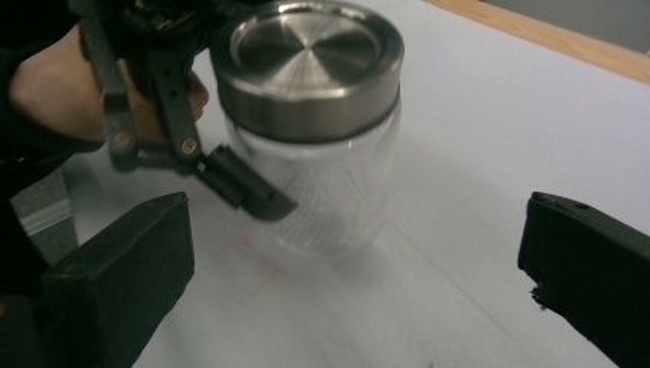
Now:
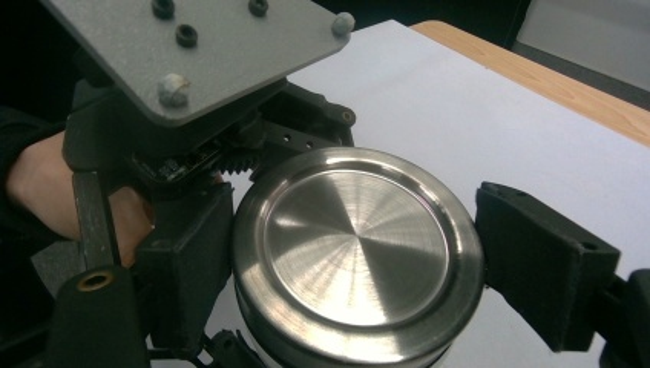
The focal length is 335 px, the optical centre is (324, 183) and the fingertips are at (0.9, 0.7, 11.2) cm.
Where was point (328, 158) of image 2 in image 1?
[279, 7]
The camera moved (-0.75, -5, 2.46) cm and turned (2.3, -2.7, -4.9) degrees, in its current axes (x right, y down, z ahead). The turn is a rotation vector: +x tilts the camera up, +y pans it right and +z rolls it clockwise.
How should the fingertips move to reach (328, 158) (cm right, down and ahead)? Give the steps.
In image 1: (279, 7)
Lens distortion: small
Without the rotation = (279, 7) rotated by (-2.3, 2.7, 4.9) degrees = (310, 22)
Shift in y = 22 - 158 = -136 px
Pixels from centre = 22 - 183 = -161 px
Depth = (focal length × move down - pixels from centre × move ahead) / shift = (335 × (-5) - (-161) × 2.46) / (-136) = (-1675 - (-396.06)) / (-136) = -1278.94 / (-136) = 9.4 cm
Right of the camera = (x - centre x) × depth / focal length = (328 - 324) × 9.4 / 335 = 0.1 cm
Down from the camera = (y - centre y) × depth / focal length = (158 - 183) × 9.4 / 335 = -0.7 cm
From the fingertips = (right, down, depth) - fingertips = (0.1, -0.7, 9.4) - (0.9, 0.7, 11.2) = (-0.8, -1.4, -1.8) cm
Between the fingers? no
